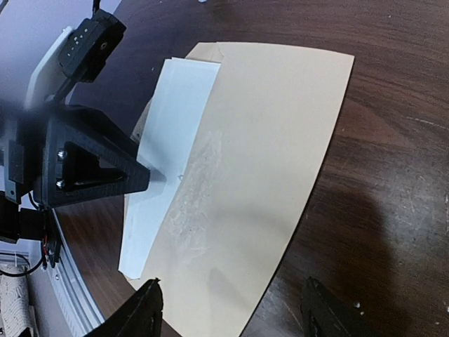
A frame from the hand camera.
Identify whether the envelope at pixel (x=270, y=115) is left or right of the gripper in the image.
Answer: right
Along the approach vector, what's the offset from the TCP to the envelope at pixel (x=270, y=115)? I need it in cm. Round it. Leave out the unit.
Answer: 8
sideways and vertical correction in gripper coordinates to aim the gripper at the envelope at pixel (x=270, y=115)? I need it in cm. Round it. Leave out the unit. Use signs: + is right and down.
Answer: (2, -6)
